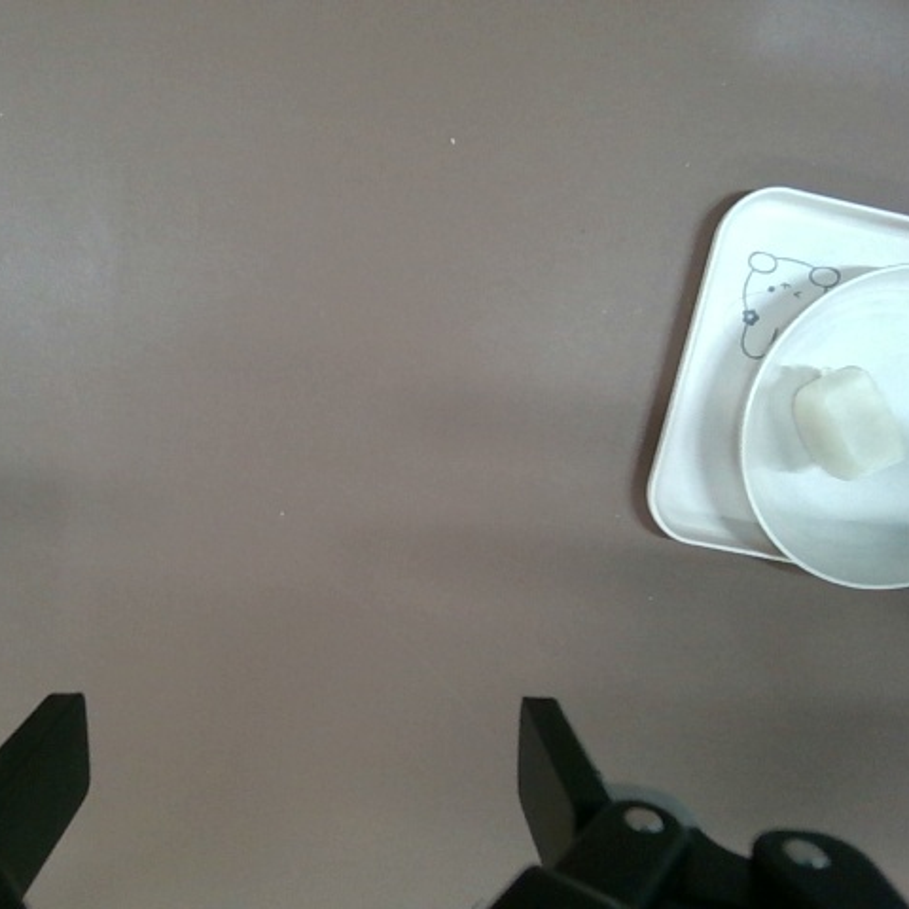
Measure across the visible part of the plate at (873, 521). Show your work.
True size ≈ 18.8 cm
Edge pixels: (844, 285), (844, 584)
Size in pixels = 584 − 285 = 299 px
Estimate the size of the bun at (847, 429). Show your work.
True size ≈ 7.0 cm
Edge pixels: (819, 373), (870, 475)
Size in pixels = √((870 − 819)² + (475 − 373)²) = 114 px
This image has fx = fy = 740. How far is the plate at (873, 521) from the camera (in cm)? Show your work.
Depth = focal length × true size ÷ size in pixels = 740 × 18.8 ÷ 299 = 46.5 cm
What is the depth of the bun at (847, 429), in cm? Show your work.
Depth = focal length × true size ÷ size in pixels = 740 × 7.0 ÷ 114 = 45.4 cm
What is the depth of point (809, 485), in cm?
47.0
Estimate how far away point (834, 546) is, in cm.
47.6
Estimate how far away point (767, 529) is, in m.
0.455
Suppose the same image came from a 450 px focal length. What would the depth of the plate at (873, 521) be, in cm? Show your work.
Depth = focal length × true size ÷ size in pixels = 450 × 18.8 ÷ 299 = 28.3 cm
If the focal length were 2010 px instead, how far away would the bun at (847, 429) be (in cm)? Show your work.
Depth = focal length × true size ÷ size in pixels = 2010 × 7.0 ÷ 114 = 123.4 cm
